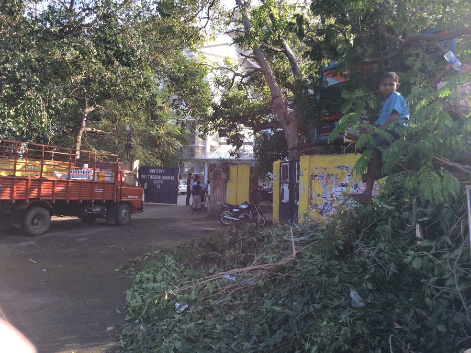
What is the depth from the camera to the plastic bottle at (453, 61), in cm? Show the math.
Edge pixels: (446, 52), (460, 70)
True size across the line of sight ~ 20.5 cm
Size in the image = sqrt((460 - 446)**2 + (70 - 52)**2) = 23 px
Focal length ~ 350 px
Depth = focal length * true size / size in the image = 350 * 20.5 / 23 = 312.0 cm
